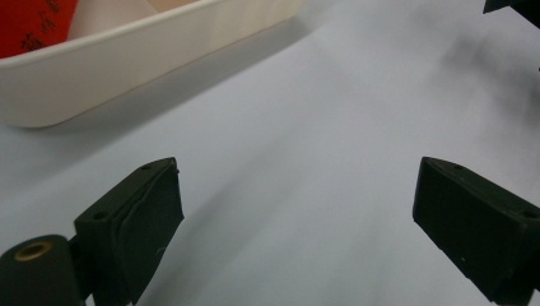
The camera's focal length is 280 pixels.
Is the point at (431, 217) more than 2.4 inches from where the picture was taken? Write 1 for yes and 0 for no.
1
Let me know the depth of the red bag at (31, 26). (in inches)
4.6
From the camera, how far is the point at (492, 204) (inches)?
2.6
